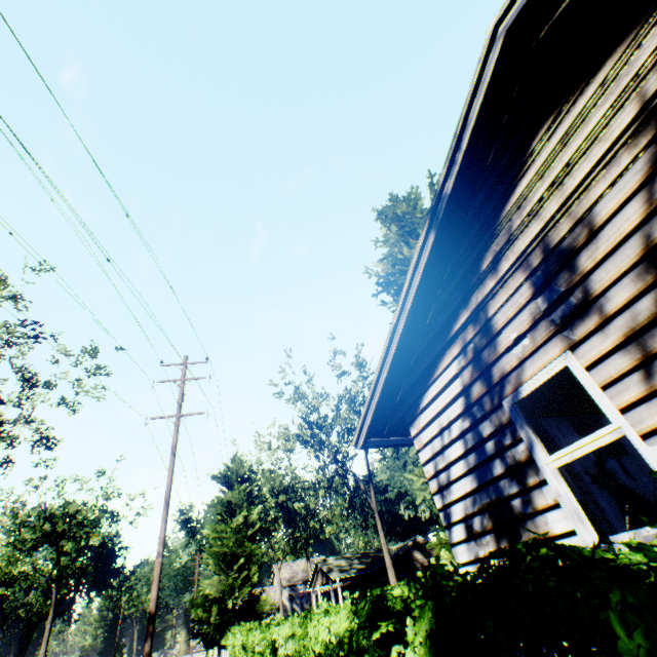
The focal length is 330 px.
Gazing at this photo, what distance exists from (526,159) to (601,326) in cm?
220

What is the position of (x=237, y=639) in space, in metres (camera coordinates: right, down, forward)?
(-4.41, 15.07, 15.95)

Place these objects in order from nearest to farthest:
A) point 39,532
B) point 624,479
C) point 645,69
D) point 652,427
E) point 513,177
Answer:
point 652,427, point 645,69, point 513,177, point 624,479, point 39,532

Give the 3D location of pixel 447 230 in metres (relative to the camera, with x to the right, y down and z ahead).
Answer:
(1.76, -1.45, 4.86)

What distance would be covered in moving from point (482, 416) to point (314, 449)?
2862 centimetres

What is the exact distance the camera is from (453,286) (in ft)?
16.5

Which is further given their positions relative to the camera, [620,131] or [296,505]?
[296,505]

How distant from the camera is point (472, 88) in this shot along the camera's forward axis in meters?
4.01

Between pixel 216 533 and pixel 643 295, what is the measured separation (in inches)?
1361

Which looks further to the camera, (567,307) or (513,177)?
(513,177)

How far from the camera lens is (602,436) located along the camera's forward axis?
3.04 m

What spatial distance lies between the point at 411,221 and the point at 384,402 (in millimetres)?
12940

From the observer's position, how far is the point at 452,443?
4.85 metres

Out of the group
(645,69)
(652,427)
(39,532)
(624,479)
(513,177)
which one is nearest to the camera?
(652,427)

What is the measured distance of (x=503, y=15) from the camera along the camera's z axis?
3664 mm

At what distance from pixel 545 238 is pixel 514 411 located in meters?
2.00

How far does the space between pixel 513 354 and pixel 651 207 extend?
1.85m

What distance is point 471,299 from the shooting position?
15.3 ft

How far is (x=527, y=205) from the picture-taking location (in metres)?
3.89

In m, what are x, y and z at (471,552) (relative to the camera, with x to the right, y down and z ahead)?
(1.91, 2.99, 4.38)

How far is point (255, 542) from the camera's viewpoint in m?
31.4

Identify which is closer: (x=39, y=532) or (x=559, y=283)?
(x=559, y=283)

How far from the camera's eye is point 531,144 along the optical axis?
3.89 m
